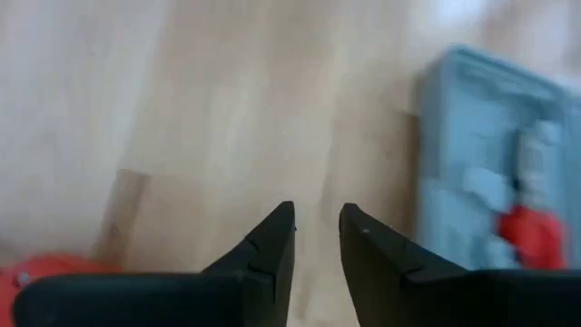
**Can you tell how far the point at x=528, y=193 is from the camera (centimeters)?**
Its depth is about 18.0 centimeters.

**how much further back is the point at x=271, y=140 compared to the point at x=59, y=220
I need it in centimeters.**
The point at x=271, y=140 is farther by 3.5 centimeters.

**Find the depth of the point at x=508, y=221. I need it in centimeters.**
Maybe 17.5 centimeters.

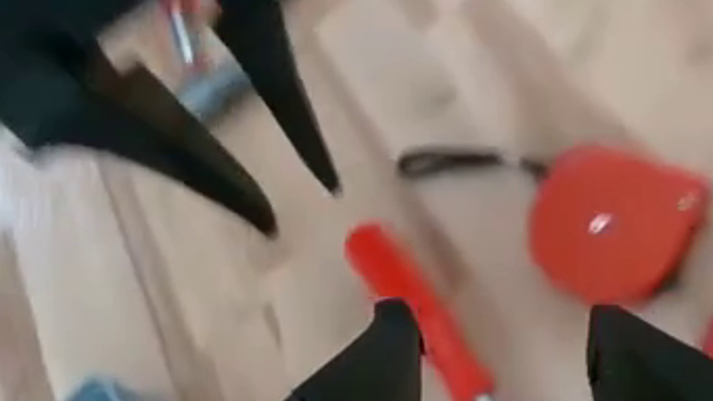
**Can you tell how far the point at x=103, y=360 is from the camera (centimeters)?**
Its depth is about 36.5 centimeters.

**how much further back is the point at x=109, y=391 compared to the point at x=680, y=90
I need it in centimeters.**
The point at x=109, y=391 is farther by 5.3 centimeters.

**Find the depth of the point at x=588, y=184. I need it in centimeters.**
Maybe 25.0 centimeters.

